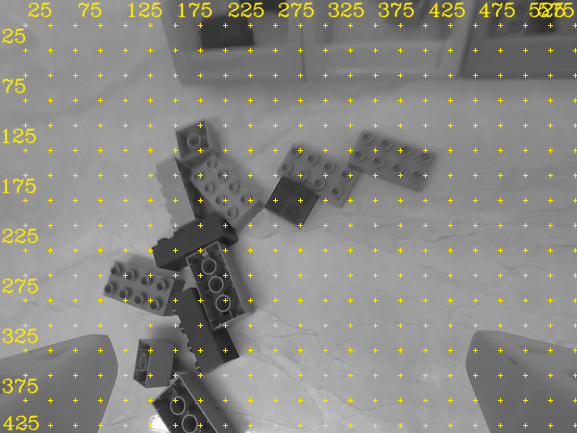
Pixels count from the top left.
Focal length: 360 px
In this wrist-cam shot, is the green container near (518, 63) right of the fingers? yep
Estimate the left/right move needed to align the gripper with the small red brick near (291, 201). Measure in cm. 0.3cm to the right
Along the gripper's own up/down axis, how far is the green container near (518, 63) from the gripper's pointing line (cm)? 6.1cm up
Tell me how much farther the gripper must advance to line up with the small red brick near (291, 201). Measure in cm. ~19.6cm
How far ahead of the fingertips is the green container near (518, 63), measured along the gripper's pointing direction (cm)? ~20.8cm
